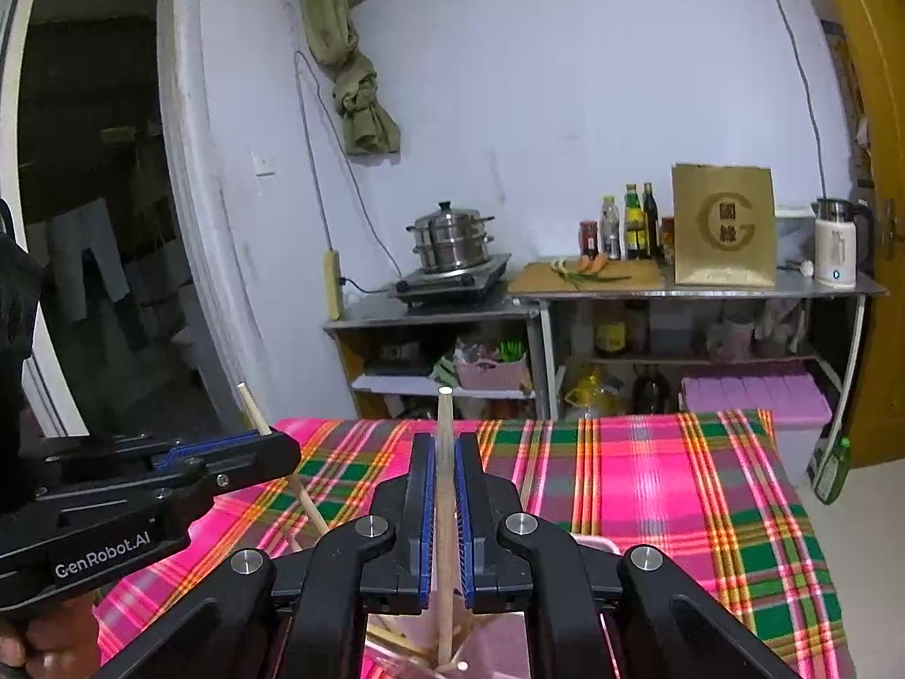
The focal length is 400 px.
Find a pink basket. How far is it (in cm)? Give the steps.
Location: (484, 373)
Endpoints: (459, 378), (526, 372)
Size in pixels = √((526 − 459)² + (378 − 372)²) = 67 px
True size ≈ 21.6 cm
Distance from the camera = focal length × true size / size in pixels = 400 × 21.6 / 67 = 129.0 cm
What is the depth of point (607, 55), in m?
1.062
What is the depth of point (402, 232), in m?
1.662
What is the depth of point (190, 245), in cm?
108.0
